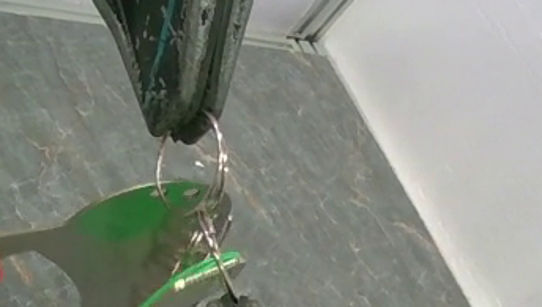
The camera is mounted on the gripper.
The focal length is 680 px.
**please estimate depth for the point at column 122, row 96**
approximately 68.8cm

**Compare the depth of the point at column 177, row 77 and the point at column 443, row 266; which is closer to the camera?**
the point at column 177, row 77

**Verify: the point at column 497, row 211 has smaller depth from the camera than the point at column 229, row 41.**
no

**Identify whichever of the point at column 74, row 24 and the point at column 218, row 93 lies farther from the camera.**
the point at column 74, row 24

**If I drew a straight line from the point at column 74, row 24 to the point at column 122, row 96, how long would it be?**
approximately 9.6cm

